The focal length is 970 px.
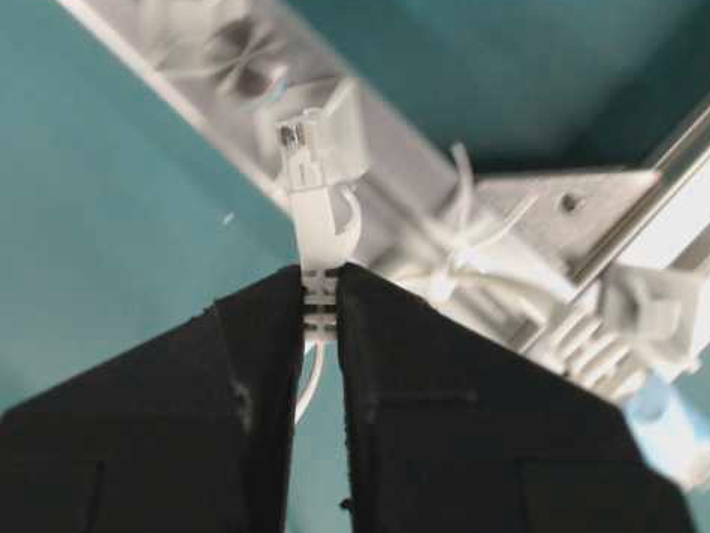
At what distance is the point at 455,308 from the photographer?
20.6 cm

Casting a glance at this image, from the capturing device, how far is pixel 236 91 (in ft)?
0.636

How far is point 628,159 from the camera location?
0.238 meters

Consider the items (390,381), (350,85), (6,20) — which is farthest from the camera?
(6,20)

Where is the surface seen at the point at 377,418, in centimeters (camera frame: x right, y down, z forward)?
(0.2, 1.4, 8.7)

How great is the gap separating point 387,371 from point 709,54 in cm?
17.3

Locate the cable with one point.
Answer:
(323, 208)

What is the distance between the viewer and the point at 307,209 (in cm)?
15.8

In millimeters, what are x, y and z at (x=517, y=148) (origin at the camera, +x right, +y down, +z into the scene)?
(39, -29, 236)

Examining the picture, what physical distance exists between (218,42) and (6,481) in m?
0.133

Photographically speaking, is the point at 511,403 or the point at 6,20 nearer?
the point at 511,403

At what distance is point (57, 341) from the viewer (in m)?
0.232

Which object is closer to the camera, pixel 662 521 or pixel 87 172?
pixel 662 521

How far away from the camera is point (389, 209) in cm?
20.5

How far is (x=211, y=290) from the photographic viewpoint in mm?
234

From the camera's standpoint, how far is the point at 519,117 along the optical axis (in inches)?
9.26

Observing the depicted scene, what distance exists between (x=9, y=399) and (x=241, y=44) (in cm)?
10.5
